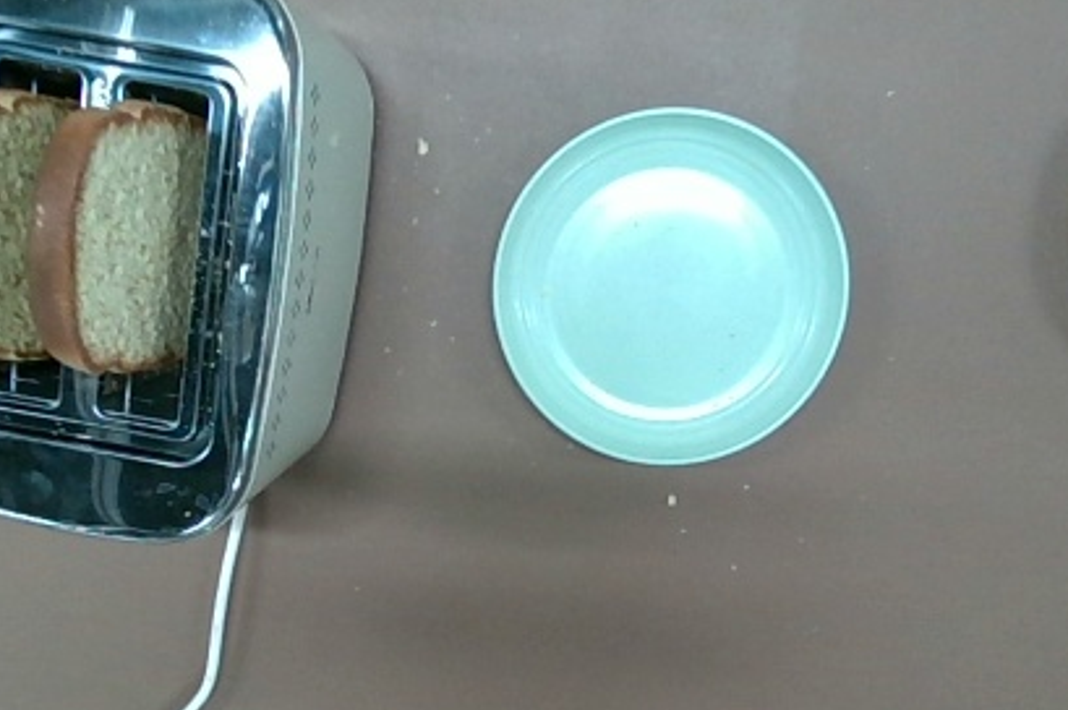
Suppose the lens faces south horizontally: is the silver toaster more to the east or west of the image centre?
Answer: east
Suppose the silver toaster and a cup placed at the exact middle of the image trade positions. Which way does the cup travel, left or right?
Answer: left
